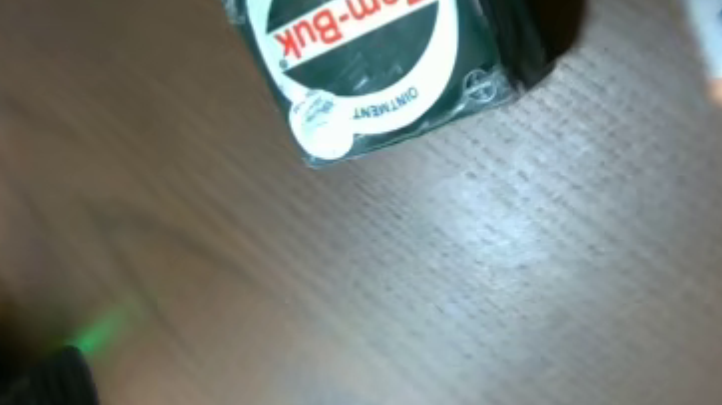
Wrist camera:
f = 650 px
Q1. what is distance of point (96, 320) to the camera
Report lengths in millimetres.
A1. The camera is 322 mm from point (96, 320).

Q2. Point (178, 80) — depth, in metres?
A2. It's roughly 0.216 m from the lens.

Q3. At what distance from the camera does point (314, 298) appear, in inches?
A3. I'd say 9.0 in.

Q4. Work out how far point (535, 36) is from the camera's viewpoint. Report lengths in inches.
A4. Somewhere near 5.3 in.

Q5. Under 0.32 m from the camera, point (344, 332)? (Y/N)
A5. Y

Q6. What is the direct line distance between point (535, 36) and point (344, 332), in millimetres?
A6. Straight line: 130 mm.

